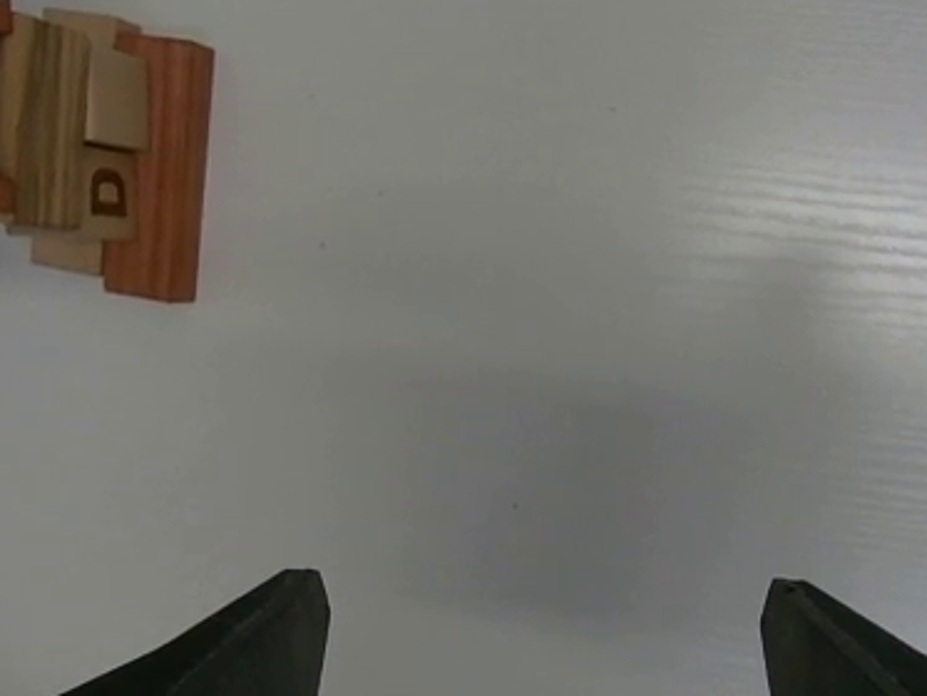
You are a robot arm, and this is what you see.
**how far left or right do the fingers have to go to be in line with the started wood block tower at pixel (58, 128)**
The lateral move that lines the hand up with the started wood block tower at pixel (58, 128) is 147 mm left.

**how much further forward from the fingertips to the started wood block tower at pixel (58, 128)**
To be level with the started wood block tower at pixel (58, 128), the gripper must still advance 190 mm.

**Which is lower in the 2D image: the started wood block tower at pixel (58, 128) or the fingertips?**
The fingertips are lower in the 2D image.

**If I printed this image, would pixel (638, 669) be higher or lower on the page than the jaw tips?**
Pixel (638, 669) is lower in the image.

